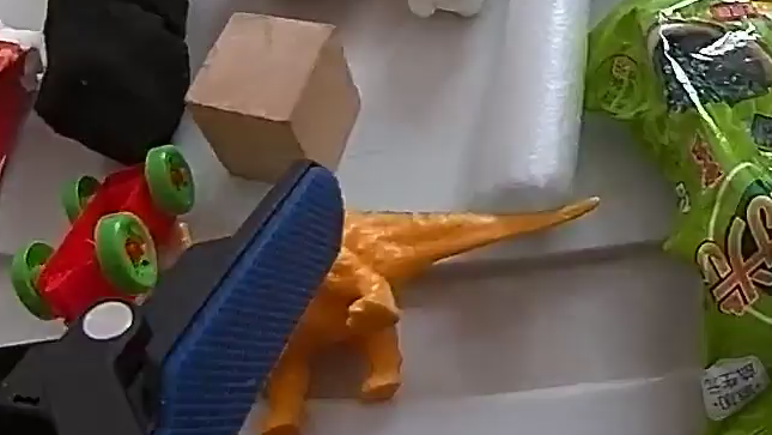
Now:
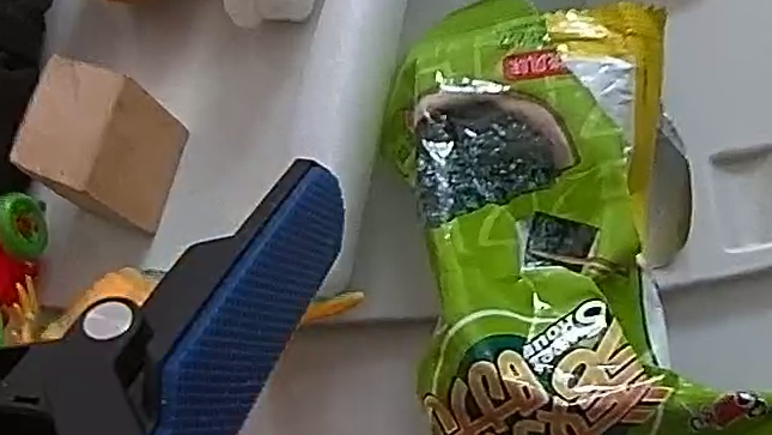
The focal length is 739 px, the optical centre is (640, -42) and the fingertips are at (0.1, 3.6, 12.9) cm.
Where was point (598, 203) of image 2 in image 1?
out of view
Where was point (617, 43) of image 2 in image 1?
out of view
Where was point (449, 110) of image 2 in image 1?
[679, 37]
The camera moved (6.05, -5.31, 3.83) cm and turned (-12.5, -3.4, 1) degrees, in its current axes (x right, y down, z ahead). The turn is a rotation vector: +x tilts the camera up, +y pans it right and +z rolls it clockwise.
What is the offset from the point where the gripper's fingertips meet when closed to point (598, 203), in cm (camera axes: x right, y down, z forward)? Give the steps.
In image 1: out of view, so can't triangulate
Estimated depth ≈ 14.4 cm
Right of the camera ≈ -0.9 cm
Down from the camera ≈ 5.0 cm
Offset = (right, down, depth) - fingertips = (-0.9, 5.0, 14.4) - (0.1, 3.6, 12.9) = (-1.0, 1.4, 1.5) cm
Would the fingertips close on that exact spot? maybe
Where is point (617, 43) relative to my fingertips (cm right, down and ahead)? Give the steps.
In image 1: out of view, so can't triangulate
Estimated depth ≈ 16.7 cm
Right of the camera = (x - centre x) × depth / focal length = (617 - 640) × 16.7 / 739 = -0.5 cm
Down from the camera = (y - centre y) × depth / focal length = (43 - (-42)) × 16.7 / 739 = 1.9 cm
Offset = (right, down, depth) - fingertips = (-0.5, 1.9, 16.7) - (0.1, 3.6, 12.9) = (-0.6, -1.7, 3.8) cm
Would the fingertips close on that exact spot? no
